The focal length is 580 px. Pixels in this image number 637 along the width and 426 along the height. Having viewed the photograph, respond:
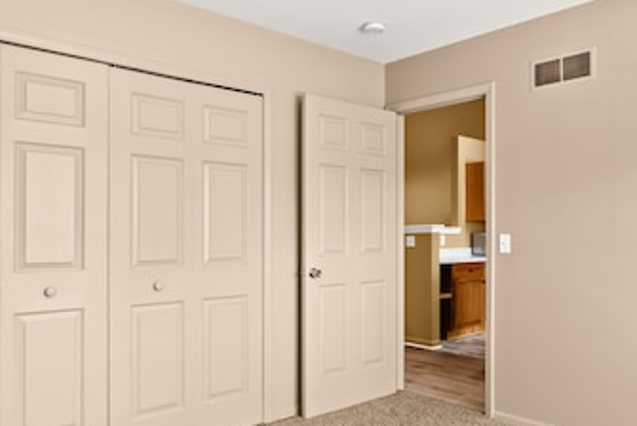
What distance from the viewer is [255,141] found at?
3706mm

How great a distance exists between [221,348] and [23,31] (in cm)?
194

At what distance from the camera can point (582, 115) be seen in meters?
3.19

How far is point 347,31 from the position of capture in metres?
3.81

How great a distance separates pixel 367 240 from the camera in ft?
13.6

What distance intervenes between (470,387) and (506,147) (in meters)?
1.95

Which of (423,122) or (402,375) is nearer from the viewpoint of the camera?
(402,375)

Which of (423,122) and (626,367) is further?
(423,122)

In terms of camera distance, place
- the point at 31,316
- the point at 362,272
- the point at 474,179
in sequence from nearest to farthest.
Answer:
the point at 31,316
the point at 362,272
the point at 474,179

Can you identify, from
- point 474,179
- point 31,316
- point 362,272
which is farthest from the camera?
point 474,179

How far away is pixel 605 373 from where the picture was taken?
9.94 feet

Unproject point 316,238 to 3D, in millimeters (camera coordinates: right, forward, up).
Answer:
(6, 3879, -176)

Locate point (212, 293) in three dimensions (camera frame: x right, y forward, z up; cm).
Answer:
(-61, 351, -48)

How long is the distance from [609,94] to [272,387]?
2684 millimetres

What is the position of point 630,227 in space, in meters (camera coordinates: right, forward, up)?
(1.68, 2.94, -0.08)

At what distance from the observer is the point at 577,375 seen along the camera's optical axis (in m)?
3.16

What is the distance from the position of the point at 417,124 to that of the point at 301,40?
136 inches

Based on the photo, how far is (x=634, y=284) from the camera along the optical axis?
292 centimetres

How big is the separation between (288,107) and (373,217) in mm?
991

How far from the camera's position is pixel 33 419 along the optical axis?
2.90 metres

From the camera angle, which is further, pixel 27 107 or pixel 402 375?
pixel 402 375

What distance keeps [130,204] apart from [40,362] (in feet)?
2.89

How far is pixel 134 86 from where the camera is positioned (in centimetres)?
326
